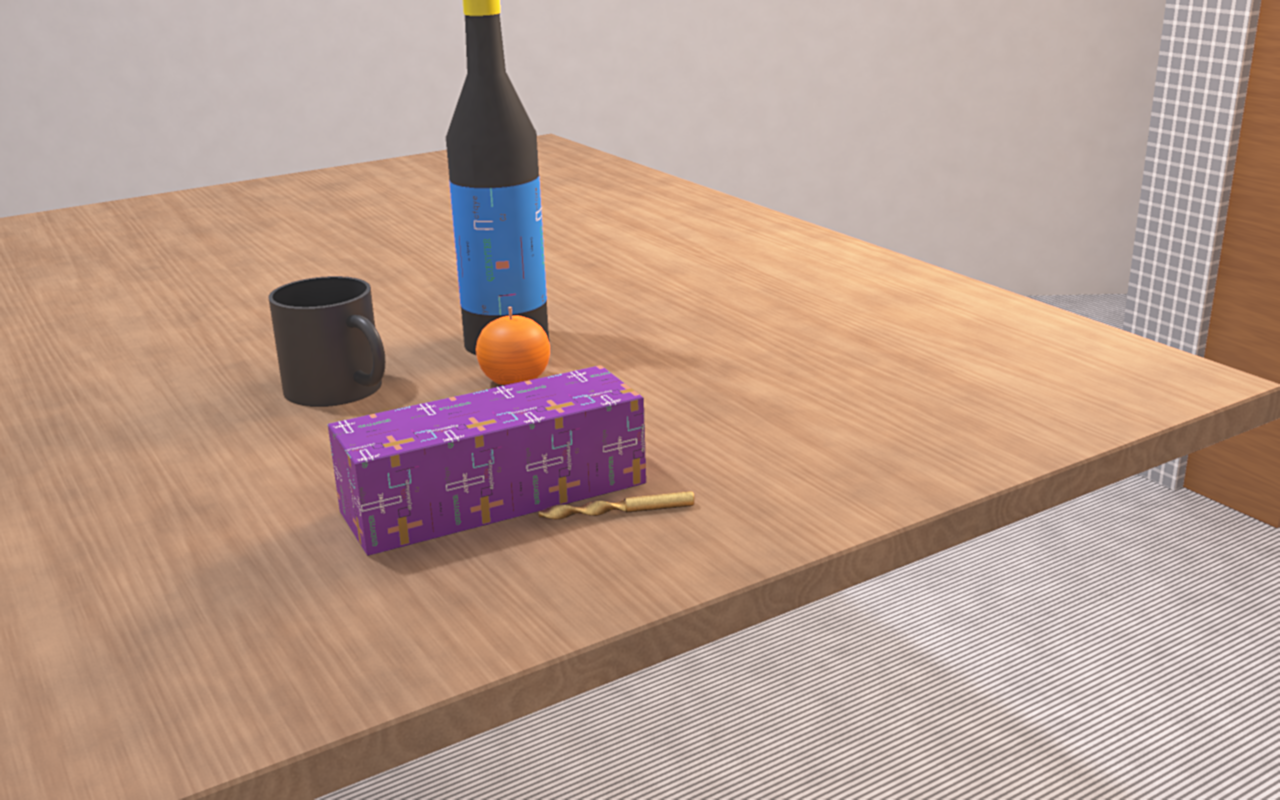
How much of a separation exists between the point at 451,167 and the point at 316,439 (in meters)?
0.26

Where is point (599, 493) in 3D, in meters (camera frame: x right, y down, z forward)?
(-0.027, 0.063, 0.865)

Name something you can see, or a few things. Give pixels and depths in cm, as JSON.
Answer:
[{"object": "box", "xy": [486, 457], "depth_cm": 81.4}, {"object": "bottle", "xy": [494, 187], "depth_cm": 104.3}]

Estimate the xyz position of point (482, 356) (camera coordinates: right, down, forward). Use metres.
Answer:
(-0.127, -0.035, 1.024)

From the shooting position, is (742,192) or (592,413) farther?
(742,192)

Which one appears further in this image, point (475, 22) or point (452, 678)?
point (475, 22)

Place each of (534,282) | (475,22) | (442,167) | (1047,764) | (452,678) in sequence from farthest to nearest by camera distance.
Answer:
(1047,764) > (442,167) > (534,282) > (475,22) > (452,678)

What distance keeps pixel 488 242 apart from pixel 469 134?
3.54 inches

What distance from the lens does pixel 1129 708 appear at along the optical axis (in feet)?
7.00

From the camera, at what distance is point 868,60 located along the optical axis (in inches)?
147.74

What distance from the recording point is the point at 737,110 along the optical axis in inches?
150.34

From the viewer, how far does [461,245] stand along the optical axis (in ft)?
3.53

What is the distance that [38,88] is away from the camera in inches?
150.83

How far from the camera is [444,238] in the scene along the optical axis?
56.97 inches

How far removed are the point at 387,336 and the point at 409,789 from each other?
108.1 cm

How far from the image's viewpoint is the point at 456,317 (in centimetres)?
120.3

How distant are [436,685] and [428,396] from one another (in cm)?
39.3

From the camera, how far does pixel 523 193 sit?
1.05m
